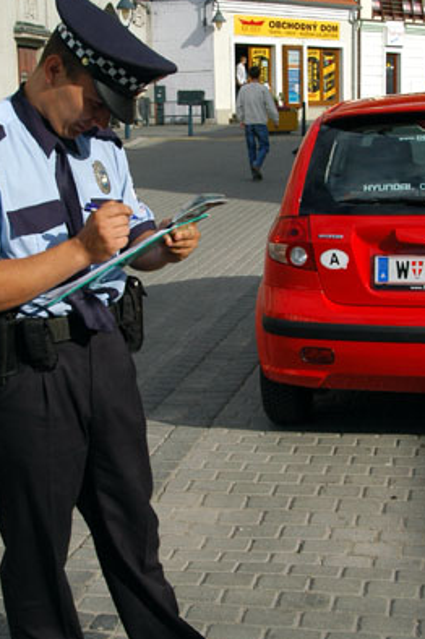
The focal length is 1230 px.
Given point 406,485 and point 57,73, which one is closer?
point 57,73

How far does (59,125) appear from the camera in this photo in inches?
113

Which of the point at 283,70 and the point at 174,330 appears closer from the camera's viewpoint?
the point at 174,330

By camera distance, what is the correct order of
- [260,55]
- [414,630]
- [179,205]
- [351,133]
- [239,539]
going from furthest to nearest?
1. [260,55]
2. [179,205]
3. [351,133]
4. [239,539]
5. [414,630]

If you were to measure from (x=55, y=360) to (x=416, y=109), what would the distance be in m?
3.33

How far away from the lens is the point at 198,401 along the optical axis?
22.2ft

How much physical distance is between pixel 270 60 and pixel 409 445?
43.4 meters

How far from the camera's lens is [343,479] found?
5326 millimetres

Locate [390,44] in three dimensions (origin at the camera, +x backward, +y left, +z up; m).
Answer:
(-54.16, -7.85, 12.15)

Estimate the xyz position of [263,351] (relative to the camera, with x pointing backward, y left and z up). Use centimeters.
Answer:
(-588, -24, -15)

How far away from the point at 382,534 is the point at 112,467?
1863 mm

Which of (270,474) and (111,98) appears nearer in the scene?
(111,98)

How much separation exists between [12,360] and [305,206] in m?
3.05

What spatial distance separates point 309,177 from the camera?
5767mm

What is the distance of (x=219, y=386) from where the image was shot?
7074 millimetres

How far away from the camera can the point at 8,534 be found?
3.00 metres

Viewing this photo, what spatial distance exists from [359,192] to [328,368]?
2.71ft

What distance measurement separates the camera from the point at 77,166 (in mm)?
2944

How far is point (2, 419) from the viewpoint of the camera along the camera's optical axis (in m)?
2.89

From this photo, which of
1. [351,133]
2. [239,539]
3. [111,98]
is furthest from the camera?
[351,133]

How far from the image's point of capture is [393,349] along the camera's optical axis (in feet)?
18.0

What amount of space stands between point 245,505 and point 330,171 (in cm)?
168

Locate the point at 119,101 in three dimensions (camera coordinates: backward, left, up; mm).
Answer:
(-2820, 214, 502)
